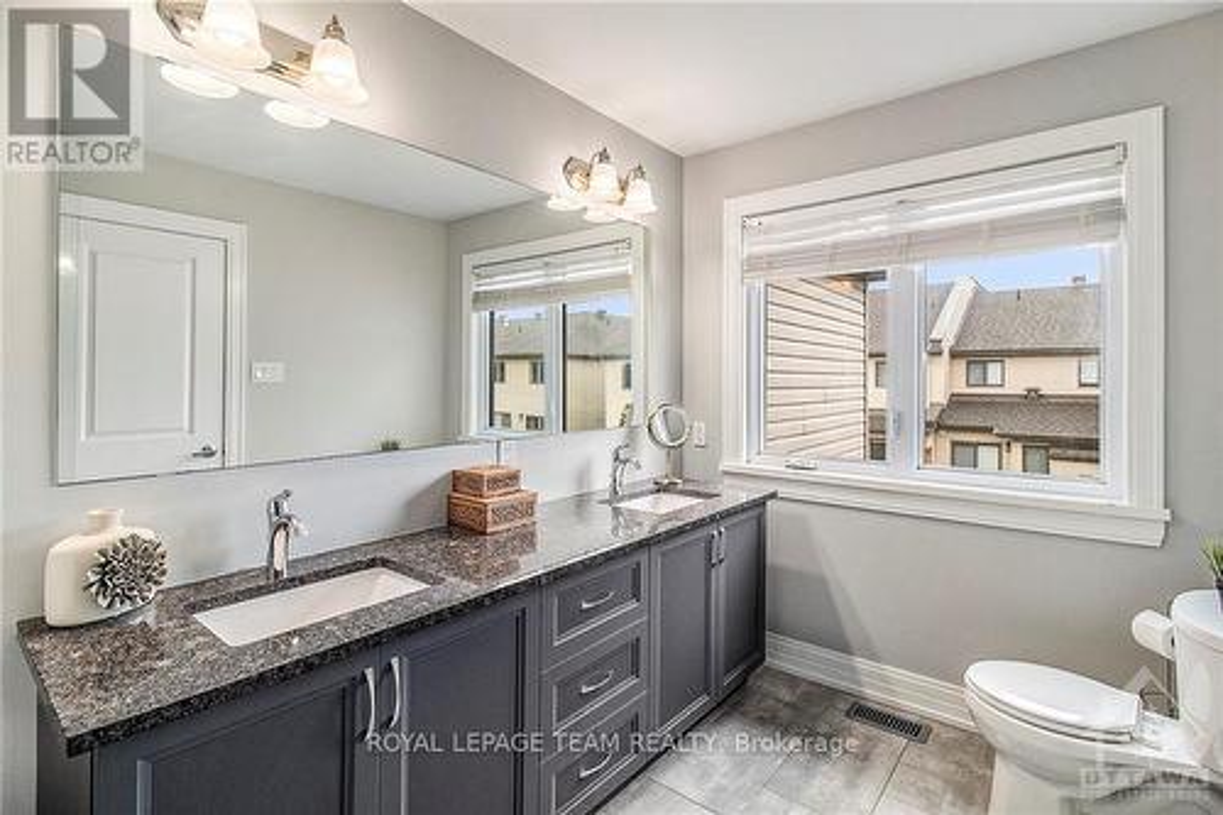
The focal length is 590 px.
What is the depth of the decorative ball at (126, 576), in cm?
114.9
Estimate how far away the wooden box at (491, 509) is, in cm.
187.1
